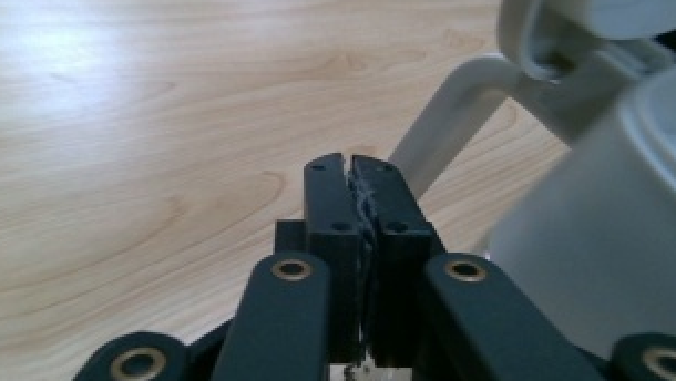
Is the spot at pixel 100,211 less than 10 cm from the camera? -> No.
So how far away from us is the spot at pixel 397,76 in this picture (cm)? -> It's roughly 27.1 cm from the lens.
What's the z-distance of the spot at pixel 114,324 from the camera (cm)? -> Roughly 12.8 cm from the viewpoint.
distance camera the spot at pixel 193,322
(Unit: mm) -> Maybe 136 mm.
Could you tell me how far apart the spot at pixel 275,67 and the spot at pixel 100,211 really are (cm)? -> It comes to 11.9 cm.
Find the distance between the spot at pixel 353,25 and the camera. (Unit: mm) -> Roughly 296 mm.
